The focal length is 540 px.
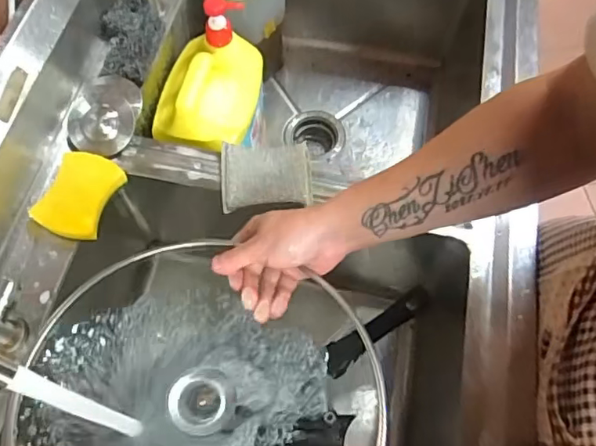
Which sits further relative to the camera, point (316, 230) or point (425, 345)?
point (425, 345)

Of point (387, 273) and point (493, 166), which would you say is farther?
point (387, 273)

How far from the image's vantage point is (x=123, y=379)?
0.487m

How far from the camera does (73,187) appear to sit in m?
0.632

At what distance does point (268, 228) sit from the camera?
53.8 centimetres

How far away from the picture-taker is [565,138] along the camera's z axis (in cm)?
42.5

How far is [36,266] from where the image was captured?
608mm

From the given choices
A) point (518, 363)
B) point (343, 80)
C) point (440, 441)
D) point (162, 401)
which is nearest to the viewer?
point (162, 401)

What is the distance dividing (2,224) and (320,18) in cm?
72.3

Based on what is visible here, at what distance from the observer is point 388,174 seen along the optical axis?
507 mm

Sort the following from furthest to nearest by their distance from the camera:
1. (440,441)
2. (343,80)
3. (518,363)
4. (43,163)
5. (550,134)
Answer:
(343,80) → (440,441) → (43,163) → (518,363) → (550,134)

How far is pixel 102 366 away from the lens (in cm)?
48.8

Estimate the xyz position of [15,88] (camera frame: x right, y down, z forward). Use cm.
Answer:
(-31.8, -15.2, 58.0)

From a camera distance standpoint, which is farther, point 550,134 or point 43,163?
point 43,163

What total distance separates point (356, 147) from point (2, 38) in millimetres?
618

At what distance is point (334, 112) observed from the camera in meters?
1.021

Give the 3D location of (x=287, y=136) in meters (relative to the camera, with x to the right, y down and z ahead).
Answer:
(-0.020, -0.162, 0.996)

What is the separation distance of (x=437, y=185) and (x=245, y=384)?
24.5 cm

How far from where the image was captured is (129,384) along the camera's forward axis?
0.485m

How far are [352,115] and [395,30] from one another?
0.871ft

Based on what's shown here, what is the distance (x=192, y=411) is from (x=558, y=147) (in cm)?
37.0

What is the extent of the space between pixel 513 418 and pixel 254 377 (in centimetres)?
26.8

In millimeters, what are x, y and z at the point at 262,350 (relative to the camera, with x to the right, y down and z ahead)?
(-34, 117, 517)
